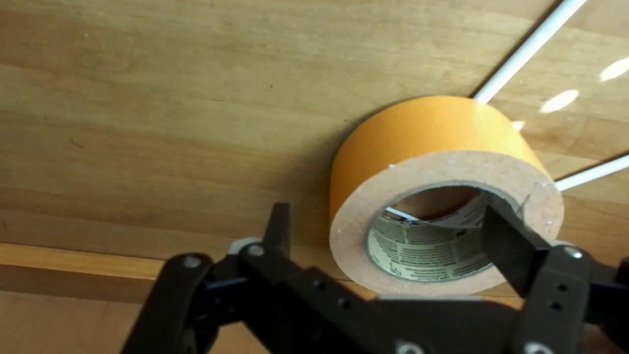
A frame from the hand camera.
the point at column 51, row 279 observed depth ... 28.8 cm
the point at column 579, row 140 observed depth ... 21.4 cm
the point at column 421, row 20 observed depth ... 17.1 cm
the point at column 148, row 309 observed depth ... 8.8 cm
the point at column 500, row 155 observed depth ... 15.6 cm
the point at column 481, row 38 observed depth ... 17.6 cm
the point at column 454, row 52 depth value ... 18.1 cm
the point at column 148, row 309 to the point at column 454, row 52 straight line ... 17.2 cm
